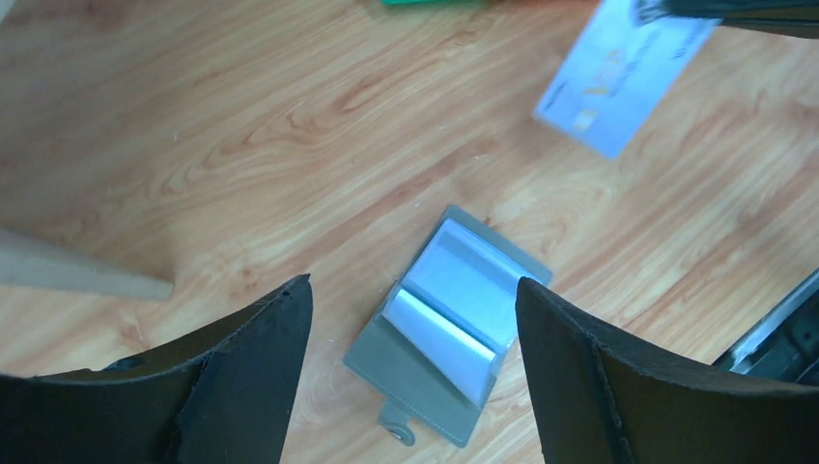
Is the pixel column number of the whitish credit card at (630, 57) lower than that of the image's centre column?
no

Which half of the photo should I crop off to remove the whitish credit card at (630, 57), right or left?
right

